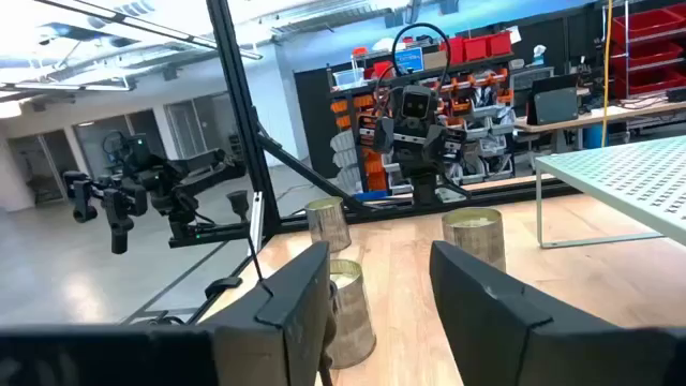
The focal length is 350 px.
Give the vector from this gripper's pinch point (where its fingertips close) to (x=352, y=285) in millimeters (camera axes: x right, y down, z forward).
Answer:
(-3, 73, 240)

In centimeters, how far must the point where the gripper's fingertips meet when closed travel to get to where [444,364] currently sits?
28.4

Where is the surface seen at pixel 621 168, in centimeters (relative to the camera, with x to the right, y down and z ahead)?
(30.1, -2.9, 37.3)

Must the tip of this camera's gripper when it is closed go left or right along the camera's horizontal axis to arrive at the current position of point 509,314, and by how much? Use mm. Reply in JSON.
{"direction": "right", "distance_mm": 20}

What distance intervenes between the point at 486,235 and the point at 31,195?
18.925 feet

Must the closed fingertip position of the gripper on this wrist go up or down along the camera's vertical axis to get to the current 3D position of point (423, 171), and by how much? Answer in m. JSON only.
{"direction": "up", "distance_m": 0.070}

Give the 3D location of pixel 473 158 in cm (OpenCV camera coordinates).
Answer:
(85.1, -24.5, 228.6)

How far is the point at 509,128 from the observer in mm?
2121

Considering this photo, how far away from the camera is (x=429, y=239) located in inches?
24.46

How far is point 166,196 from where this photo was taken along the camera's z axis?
80.8 cm

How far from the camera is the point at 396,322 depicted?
413 mm

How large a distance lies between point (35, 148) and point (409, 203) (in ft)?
17.76

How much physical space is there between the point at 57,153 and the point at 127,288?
294.3 centimetres

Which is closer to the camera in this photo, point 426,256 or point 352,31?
point 426,256

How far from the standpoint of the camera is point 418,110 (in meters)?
0.58

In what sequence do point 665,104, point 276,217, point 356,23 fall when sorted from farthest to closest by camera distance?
point 356,23 > point 665,104 > point 276,217

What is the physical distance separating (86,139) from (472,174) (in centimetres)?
467.7

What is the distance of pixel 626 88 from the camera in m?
3.54

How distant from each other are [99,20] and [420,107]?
4.29 m

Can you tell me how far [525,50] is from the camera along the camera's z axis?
3.54m

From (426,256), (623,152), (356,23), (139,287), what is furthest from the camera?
(356,23)

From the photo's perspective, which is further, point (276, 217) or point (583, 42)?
point (583, 42)

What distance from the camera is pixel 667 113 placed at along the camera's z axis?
6.206ft

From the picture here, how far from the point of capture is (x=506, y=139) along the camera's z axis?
2.17 metres

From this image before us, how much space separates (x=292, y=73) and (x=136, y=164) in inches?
155.83

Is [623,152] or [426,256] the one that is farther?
[426,256]

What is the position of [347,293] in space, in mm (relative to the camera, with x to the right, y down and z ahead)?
(3, 97, 345)
